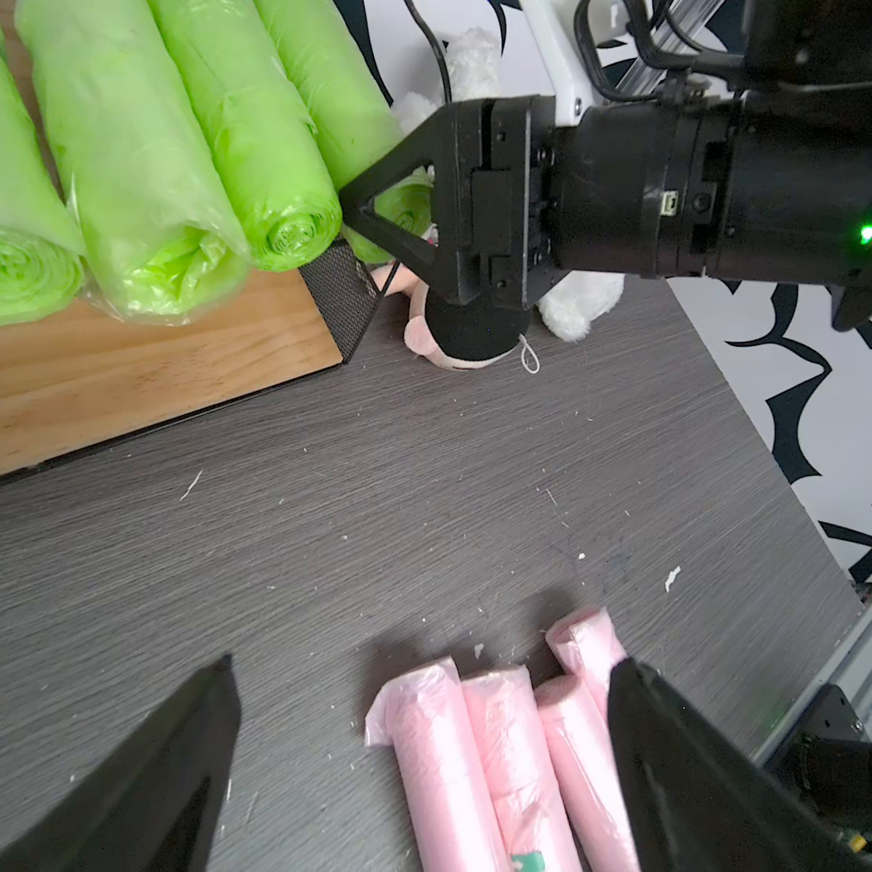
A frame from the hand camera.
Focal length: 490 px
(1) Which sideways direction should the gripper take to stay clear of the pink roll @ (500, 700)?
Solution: left
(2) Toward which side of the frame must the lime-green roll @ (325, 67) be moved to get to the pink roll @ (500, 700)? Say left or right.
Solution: right
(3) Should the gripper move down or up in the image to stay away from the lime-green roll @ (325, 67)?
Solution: down
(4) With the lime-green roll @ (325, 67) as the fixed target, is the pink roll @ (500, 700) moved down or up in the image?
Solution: up
